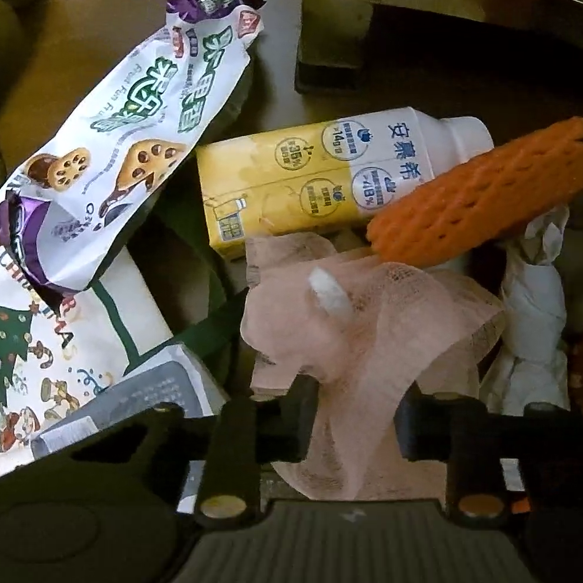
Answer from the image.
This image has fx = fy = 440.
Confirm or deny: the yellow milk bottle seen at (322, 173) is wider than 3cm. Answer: Yes
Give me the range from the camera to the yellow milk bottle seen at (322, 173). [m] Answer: 0.169m
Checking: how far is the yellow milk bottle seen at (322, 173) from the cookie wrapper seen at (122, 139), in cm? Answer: 9.7cm
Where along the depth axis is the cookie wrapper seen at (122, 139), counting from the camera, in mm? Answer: 176mm
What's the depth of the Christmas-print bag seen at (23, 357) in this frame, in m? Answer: 0.191m
